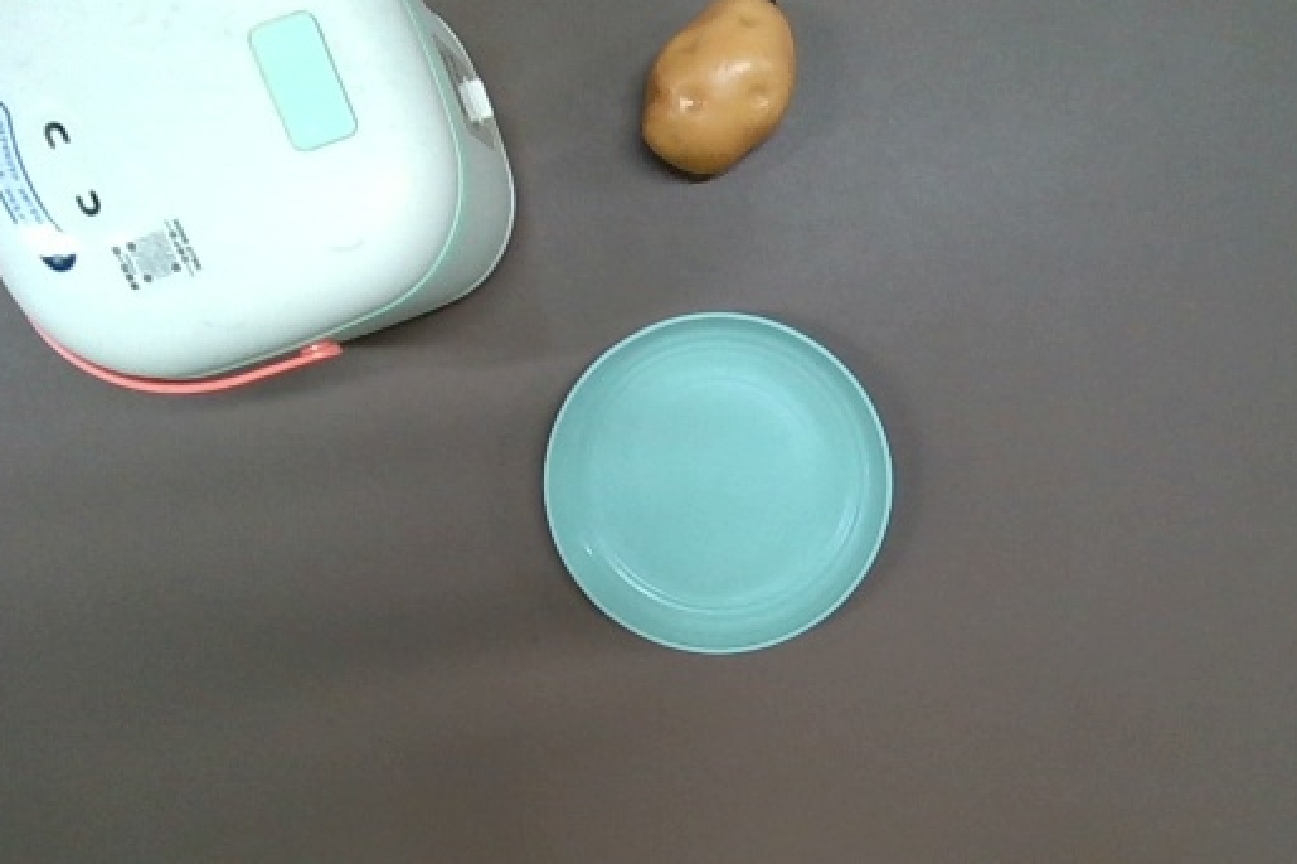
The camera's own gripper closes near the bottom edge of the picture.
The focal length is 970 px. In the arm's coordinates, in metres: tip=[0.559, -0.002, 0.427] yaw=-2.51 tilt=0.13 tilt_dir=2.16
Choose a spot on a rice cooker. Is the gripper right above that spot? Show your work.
Rice cooker: pixel (212, 139)
Where the gripper would land: (728, 437)
Gap right in the image: about -0.184 m
Gap up in the image: about 0.143 m
Image right, in the arm's axes = (cos(yaw), sin(yaw)) = (cos(-2.51), sin(-2.51)) = (-0.807, -0.590)
Image up, in the arm's axes = (-sin(yaw), cos(yaw)) = (0.590, -0.807)
Move = gap right * image right + gap up * image up = -0.184 * (-0.807, -0.590) + 0.143 * (0.590, -0.807) = (0.233, -0.007) m
Goal = tip + move = (0.559, -0.002) + (0.233, -0.007) = (0.792, -0.009) m
Length of the move = sqrt(0.233^2 + (-0.007)^2) = 0.233 m
Lined up (within 0.02 m)? 0.233 >= 0.02, so no
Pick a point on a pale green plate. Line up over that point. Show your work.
Pale green plate: pixel (721, 479)
Where the gripper would land: (728, 437)
Gap right in the image: about -0.005 m
Gap up in the image: about -0.025 m
Image right, in the arm's axes = (cos(yaw), sin(yaw)) = (cos(-2.51), sin(-2.51)) = (-0.807, -0.590)
Image up, in the arm's axes = (-sin(yaw), cos(yaw)) = (0.590, -0.807)
Move = gap right * image right + gap up * image up = -0.005 * (-0.807, -0.590) + (-0.025) * (0.590, -0.807) = (-0.011, 0.023) m
Goal = tip + move = (0.559, -0.002) + (-0.011, 0.023) = (0.548, 0.021) m
Length of the move = sqrt((-0.011)^2 + 0.023^2) = 0.025 m
Lined up before moving (within 0.02 m)? 0.025 >= 0.02, so no
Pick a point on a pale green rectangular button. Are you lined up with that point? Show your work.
Pale green rectangular button: pixel (308, 76)
Where the gripper would land: (728, 437)
Gap right in the image: about -0.146 m
Gap up in the image: about 0.164 m
Image right, in the arm's axes = (cos(yaw), sin(yaw)) = (cos(-2.51), sin(-2.51)) = (-0.807, -0.590)
Image up, in the arm's axes = (-sin(yaw), cos(yaw)) = (0.590, -0.807)
Move = gap right * image right + gap up * image up = -0.146 * (-0.807, -0.590) + 0.164 * (0.590, -0.807) = (0.215, -0.046) m
Goal = tip + move = (0.559, -0.002) + (0.215, -0.046) = (0.774, -0.048) m
Length of the move = sqrt(0.215^2 + (-0.046)^2) = 0.220 m
Lined up (within 0.02 m)? 0.220 >= 0.02, so no
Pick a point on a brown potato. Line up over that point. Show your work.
Brown potato: pixel (721, 86)
Where the gripper would land: (728, 437)
Gap right in the image: about 0.001 m
Gap up in the image: about 0.180 m
Image right, in the arm's axes = (cos(yaw), sin(yaw)) = (cos(-2.51), sin(-2.51)) = (-0.807, -0.590)
Image up, in the arm's axes = (-sin(yaw), cos(yaw)) = (0.590, -0.807)
Move = gap right * image right + gap up * image up = 0.001 * (-0.807, -0.590) + 0.180 * (0.590, -0.807) = (0.105, -0.146) m
Goal = tip + move = (0.559, -0.002) + (0.105, -0.146) = (0.664, -0.148) m
Length of the move = sqrt(0.105^2 + (-0.146)^2) = 0.180 m
Lined up before moving (within 0.02 m)? 0.180 >= 0.02, so no
